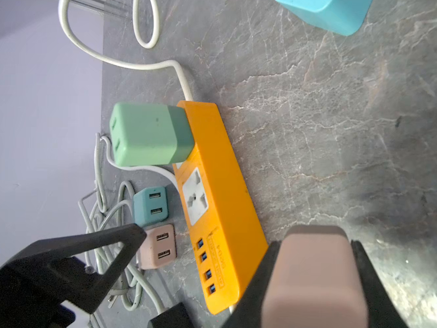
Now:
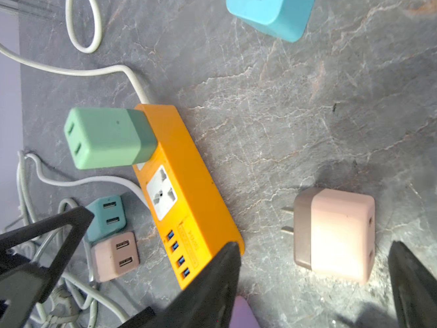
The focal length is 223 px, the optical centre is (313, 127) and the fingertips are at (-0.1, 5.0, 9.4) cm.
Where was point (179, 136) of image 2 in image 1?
[216, 137]
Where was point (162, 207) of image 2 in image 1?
[194, 212]
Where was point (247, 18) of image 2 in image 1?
[294, 6]
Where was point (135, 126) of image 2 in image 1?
[173, 125]
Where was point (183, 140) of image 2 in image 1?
[220, 142]
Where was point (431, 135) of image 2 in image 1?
out of view
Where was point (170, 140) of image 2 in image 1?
[207, 141]
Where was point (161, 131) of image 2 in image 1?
[198, 131]
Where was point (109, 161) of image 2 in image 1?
[146, 160]
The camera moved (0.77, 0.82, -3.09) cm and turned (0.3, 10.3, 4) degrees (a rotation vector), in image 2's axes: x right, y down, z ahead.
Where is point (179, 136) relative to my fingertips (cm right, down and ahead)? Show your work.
In image 1: (216, 137)
Lens distortion: small
Without the rotation = (216, 137) rotated by (-0.3, -10.3, -4) degrees = (165, 148)
Parallax in x = 165 − 179 = -14 px
Pixels from centre = 165 − 313 = -148 px
Depth = (focal length × move right − pixels from centre × move ahead) ÷ parallax = (223 × 0.77 − (-148) × (-3.09)) ÷ (-14) = (171.71 − 457.32) ÷ (-14) = -285.61 ÷ (-14) = 20.4 cm
Right of the camera = (x − centre x) × depth ÷ focal length = (179 − 313) × 20.4 ÷ 223 = -12.3 cm
Down from the camera = (y − centre y) × depth ÷ focal length = (136 − 127) × 20.4 ÷ 223 = 0.8 cm
From the fingertips = (right, down, depth) − fingertips = (-12.3, 0.8, 20.4) − (-0.1, 5.0, 9.4) = (-12.2, -4.2, 11.0) cm
Would closing now pinch that exact spot? no
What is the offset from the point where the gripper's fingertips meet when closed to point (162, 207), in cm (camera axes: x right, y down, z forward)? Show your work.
In image 1: (194, 212)
Lens distortion: small
Without the rotation = (194, 212) rotated by (-0.3, -10.3, -4) degrees = (144, 234)
Parallax in y = 234 − 207 = 27 px
Pixels from centre = 234 − 127 = 107 px
Depth = (focal length × move down − pixels from centre × move ahead) ÷ parallax = (223 × 0.82 − 107 × (-3.09)) ÷ 27 = (182.86 − (-330.63)) ÷ 27 = 513.49 ÷ 27 = 19.0 cm
Right of the camera ≈ -12.9 cm
Down from the camera ≈ 6.4 cm
From the fingertips = (right, down, depth) − fingertips = (-12.9, 6.4, 19.0) − (-0.1, 5.0, 9.4) = (-12.8, 1.4, 9.6) cm
Would closing now pinch that exact spot? no
